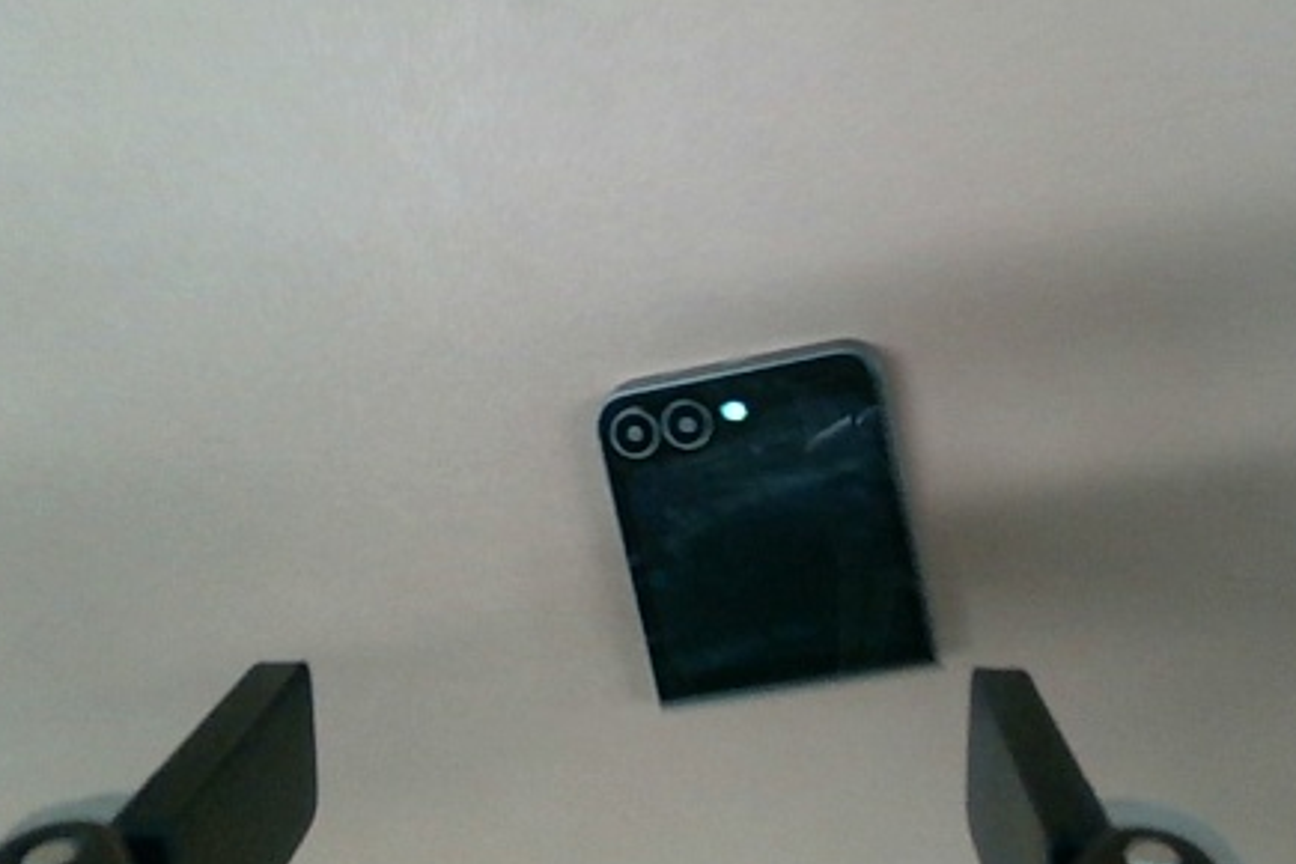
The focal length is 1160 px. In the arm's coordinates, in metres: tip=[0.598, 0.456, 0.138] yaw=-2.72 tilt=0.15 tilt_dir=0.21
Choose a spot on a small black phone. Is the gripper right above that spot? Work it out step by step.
Small black phone: at (764, 519)
Spot straight below the gripper: (752, 476)
Offset right in the picture ≈ 0.003 m
Offset up in the picture ≈ -0.011 m
Picture right, in the arm's axes = (cos(yaw), sin(yaw)) = (cos(-2.72), sin(-2.72)) = (-0.912, -0.409)
Picture up, in the arm's axes = (-sin(yaw), cos(yaw)) = (0.409, -0.912)
Move = offset right · picture right + offset up · picture up = 0.003 · (-0.912, -0.409) + (-0.011) · (0.409, -0.912) = (-0.007, 0.009) m
Target = tip + move = (0.598, 0.456) + (-0.007, 0.009) = (0.591, 0.465) m
Length of the move = √((-0.007)² + 0.009²) = 0.011 m
Lined up (within 0.02 m)? 0.011 < 0.02, so yes
